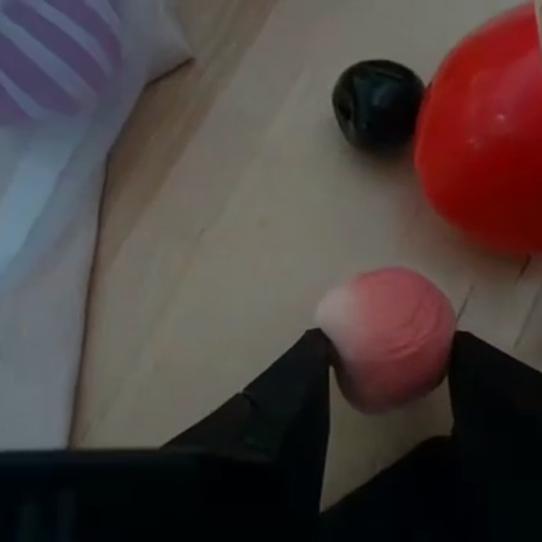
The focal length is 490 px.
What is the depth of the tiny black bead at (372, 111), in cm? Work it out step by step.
True size: about 2.3 cm
Edges: (363, 149), (386, 60)
Apparent size = sqrt((386 - 363)^2 + (149 - 60)^2) = 92 px
Depth = focal length * true size / apparent size = 490 * 2.3 / 92 = 12.2 cm
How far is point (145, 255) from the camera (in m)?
0.137
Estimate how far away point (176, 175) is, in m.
0.142
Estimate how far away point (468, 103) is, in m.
0.098
